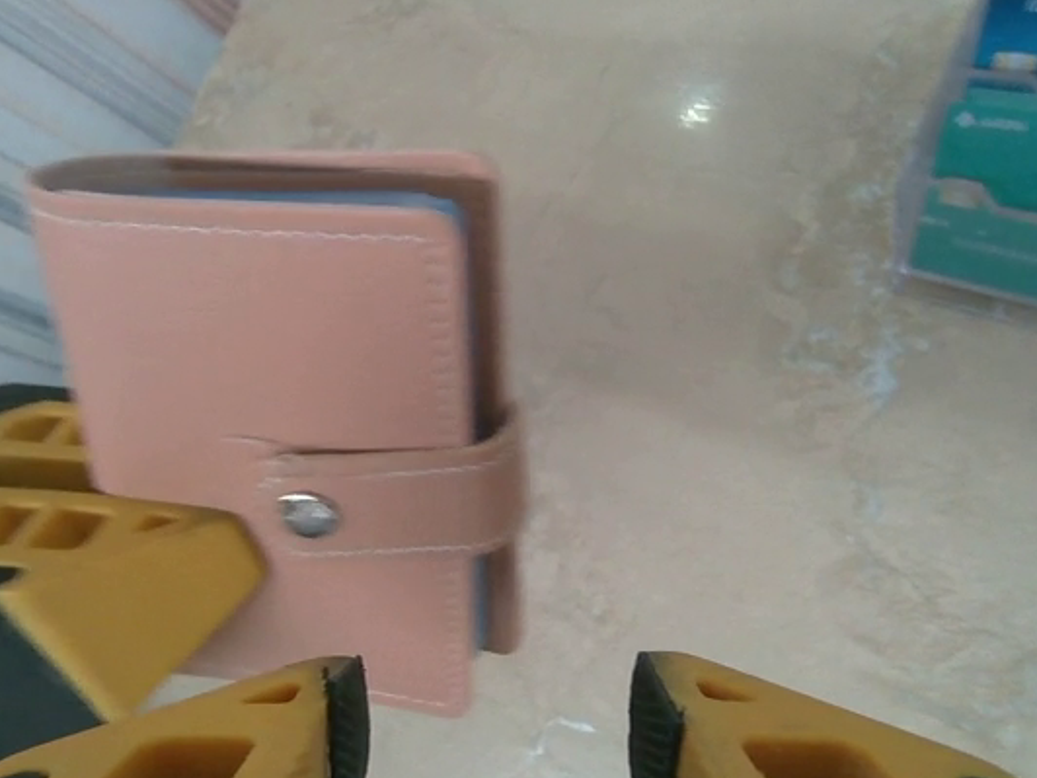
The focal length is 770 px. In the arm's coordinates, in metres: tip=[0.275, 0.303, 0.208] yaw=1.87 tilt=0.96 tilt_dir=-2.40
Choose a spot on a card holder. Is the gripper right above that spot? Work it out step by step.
Card holder: at (266, 398)
Going straight down, the gripper lands at: (820, 700)
Gap right in the image ~ -0.038 m
Gap up in the image ~ 0.043 m
Image right, in the arm's axes = (cos(yaw), sin(yaw)) = (cos(1.87), sin(1.87)) = (-0.295, 0.956)
Image up, in the arm's axes = (-sin(yaw), cos(yaw)) = (-0.956, -0.295)
Move = gap right * image right + gap up * image up = -0.038 * (-0.295, 0.956) + 0.043 * (-0.956, -0.295) = (-0.030, -0.049) m
New position = tip + move = (0.275, 0.303) + (-0.030, -0.049) = (0.245, 0.254) m
Length of the move = sqrt((-0.030)**2 + (-0.049)**2) = 0.057 m
Lined up (within 0.02 m)? 0.057 >= 0.02, so no
